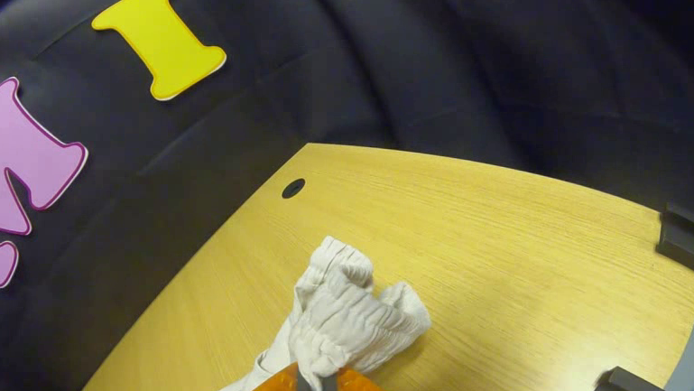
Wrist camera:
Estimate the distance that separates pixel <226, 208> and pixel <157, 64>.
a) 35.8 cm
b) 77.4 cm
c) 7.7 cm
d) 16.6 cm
a)
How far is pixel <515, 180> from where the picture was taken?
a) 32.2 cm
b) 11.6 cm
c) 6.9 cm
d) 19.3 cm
a)
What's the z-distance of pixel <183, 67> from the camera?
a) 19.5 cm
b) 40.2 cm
b)
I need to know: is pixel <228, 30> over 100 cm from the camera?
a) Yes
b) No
b)
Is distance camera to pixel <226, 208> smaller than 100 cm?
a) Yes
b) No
a)
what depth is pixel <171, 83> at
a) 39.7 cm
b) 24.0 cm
a)
